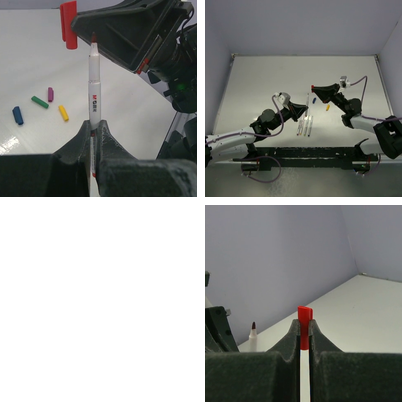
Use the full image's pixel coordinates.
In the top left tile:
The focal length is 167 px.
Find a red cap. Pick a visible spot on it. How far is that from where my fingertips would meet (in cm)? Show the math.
Where the fingertips would meet: pixel (96, 124), depth ≈ 14.8 cm
Red cap: pixel (68, 24), depth ≈ 14.9 cm
Forward = object depth − fingertip depth = 14.9 − 14.8 = 0.1 cm
Right of the fingertips ≈ -2.5 cm
Down from the fingertips ≈ -8.9 cm
Distance = √(forward² + right² + down²) = √(0.1² + (-2.5)² + (-8.9)²) = 9.2 cm
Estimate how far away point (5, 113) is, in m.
0.34
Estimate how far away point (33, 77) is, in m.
0.44
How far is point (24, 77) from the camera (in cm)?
42.7
